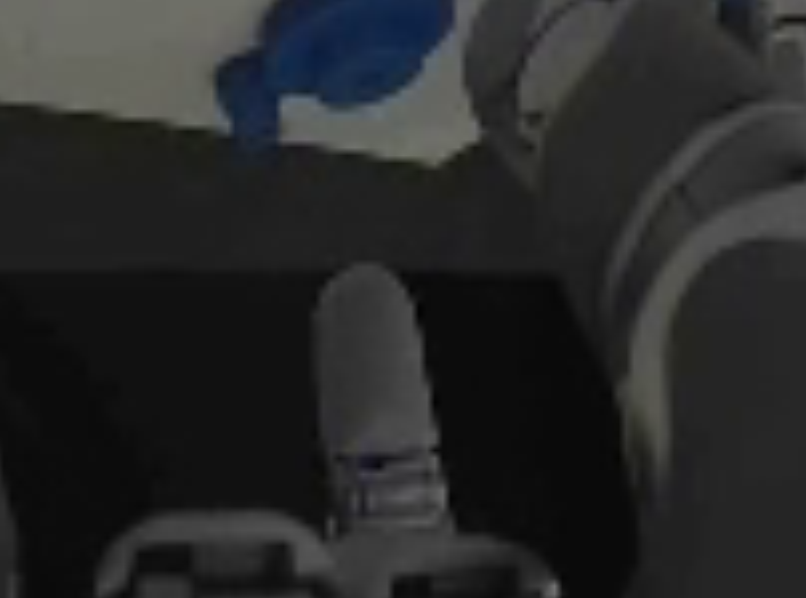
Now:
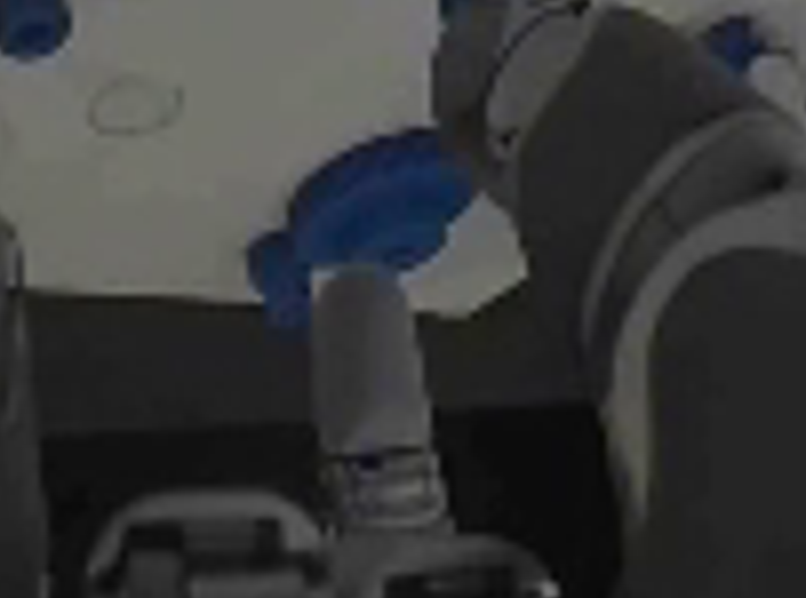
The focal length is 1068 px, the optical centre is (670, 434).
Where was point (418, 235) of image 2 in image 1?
[393, 62]
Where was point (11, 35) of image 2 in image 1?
out of view
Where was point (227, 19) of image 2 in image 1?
out of view
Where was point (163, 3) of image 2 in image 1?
out of view
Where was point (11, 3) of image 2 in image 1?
out of view
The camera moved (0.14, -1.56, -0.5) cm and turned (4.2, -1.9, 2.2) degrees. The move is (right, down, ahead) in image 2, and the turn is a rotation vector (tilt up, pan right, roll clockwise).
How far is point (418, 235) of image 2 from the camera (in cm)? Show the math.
In image 1: (393, 62)
Lens distortion: too large to triangulate
Depth ≈ 33.4 cm
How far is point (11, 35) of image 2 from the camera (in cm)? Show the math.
In image 1: out of view, so can't triangulate
Depth ≈ 15.3 cm
